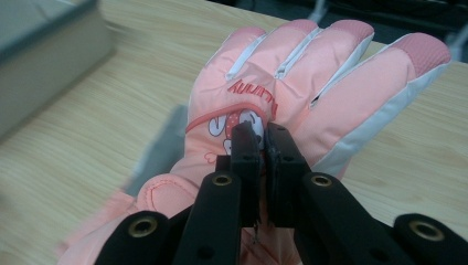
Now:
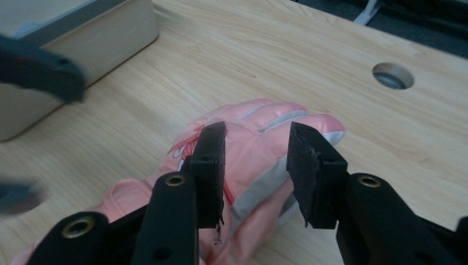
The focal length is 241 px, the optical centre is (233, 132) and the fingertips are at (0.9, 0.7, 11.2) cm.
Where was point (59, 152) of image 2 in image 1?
[30, 162]
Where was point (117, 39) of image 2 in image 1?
[74, 55]
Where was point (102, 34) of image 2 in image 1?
[59, 52]
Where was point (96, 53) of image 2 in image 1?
[56, 70]
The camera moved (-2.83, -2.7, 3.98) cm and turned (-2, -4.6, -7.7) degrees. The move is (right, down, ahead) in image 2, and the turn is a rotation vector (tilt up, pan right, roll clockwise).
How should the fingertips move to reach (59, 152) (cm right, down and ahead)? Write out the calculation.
In image 1: (30, 162)
Lens distortion: small
Without the rotation = (30, 162) rotated by (2, 4.6, 7.7) degrees = (60, 127)
Disparity in y = 127 - 152 = -25 px
Pixels from centre = 127 - 132 = -5 px
Depth = (focal length · move down - pixels from centre · move ahead) / disparity = (241 · (-2.7) - (-5) · 3.98) / (-25) = (-650.7 - (-19.9)) / (-25) = -630.8 / (-25) = 25.2 cm
Right of the camera ≈ -18.5 cm
Down from the camera ≈ 2.2 cm
From the fingertips = (right, down, depth) - fingertips = (-18.5, 2.2, 25.2) - (0.9, 0.7, 11.2) = (-19.4, 1.5, 14.0) cm
Between the fingers? no
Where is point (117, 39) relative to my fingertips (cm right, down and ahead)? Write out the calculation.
In image 1: (74, 55)
Lens distortion: small
Without the rotation = (74, 55) rotated by (2, 4.6, 7.7) degrees = (110, 31)
Disparity in y = 31 - 39 = -8 px, too small to triangulate
Estimated depth ≈ 29.3 cm
Right of the camera = (x - centre x) · depth / focal length = (117 - 233) · 29.3 / 241 = -14.1 cm
Down from the camera = (y - centre y) · depth / focal length = (39 - 132) · 29.3 / 241 = -11.3 cm
From the fingertips = (right, down, depth) - fingertips = (-14.1, -11.3, 29.3) - (0.9, 0.7, 11.2) = (-15.0, -12.0, 18.1) cm
Between the fingers? no
